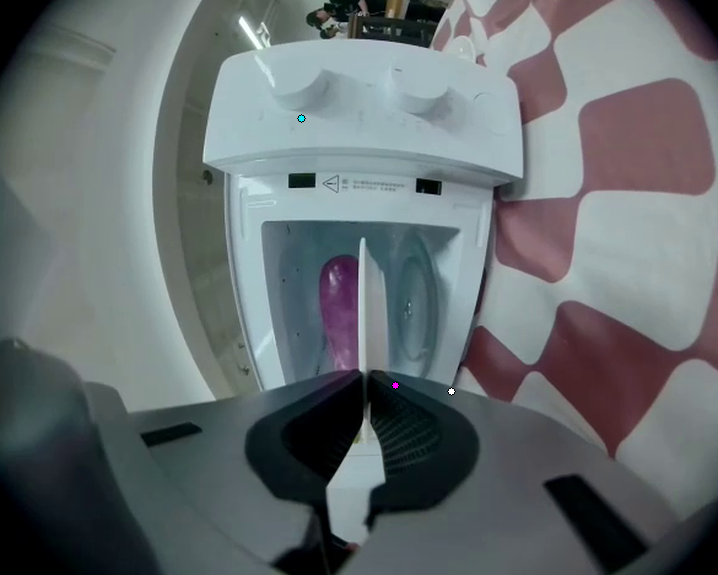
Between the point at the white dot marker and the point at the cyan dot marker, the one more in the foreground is the point at the white dot marker.
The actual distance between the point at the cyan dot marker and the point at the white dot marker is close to 17 centimetres.
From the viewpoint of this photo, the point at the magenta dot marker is 7 centimetres away.
